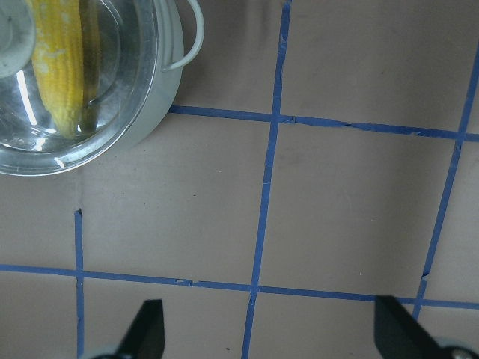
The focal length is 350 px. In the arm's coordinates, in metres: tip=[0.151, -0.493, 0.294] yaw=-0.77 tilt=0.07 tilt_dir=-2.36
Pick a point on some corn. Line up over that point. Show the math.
Corn: pixel (60, 70)
Spot straight below the gripper: (250, 183)
Offset right in the image ≈ -0.181 m
Offset up in the image ≈ 0.132 m
Image right, in the arm's axes = (cos(yaw), sin(yaw)) = (cos(-0.77), sin(-0.77)) = (0.718, -0.696)
Image up, in the arm's axes = (-sin(yaw), cos(yaw)) = (0.696, 0.718)
Move = offset right × image right + offset up × image up = -0.181 × (0.718, -0.696) + 0.132 × (0.696, 0.718) = (-0.038, 0.221) m
Target = tip + move = (0.151, -0.493) + (-0.038, 0.221) = (0.113, -0.272) m
Distance to move = √((-0.038)² + 0.221²) = 0.224 m
Lined up already (within 0.02 m)? 0.224 ≥ 0.02, so no
